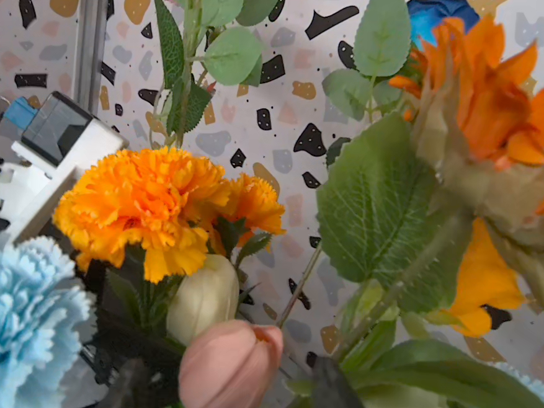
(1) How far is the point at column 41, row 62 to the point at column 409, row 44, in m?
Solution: 0.580 m.
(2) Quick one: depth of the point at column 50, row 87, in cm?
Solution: 63.4 cm.
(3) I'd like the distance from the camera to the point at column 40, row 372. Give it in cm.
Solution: 11.2 cm.
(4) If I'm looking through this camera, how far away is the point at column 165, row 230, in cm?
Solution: 16.7 cm.
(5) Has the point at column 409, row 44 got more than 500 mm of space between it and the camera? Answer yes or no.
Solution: No.
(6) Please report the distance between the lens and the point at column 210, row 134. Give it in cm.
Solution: 58.5 cm.
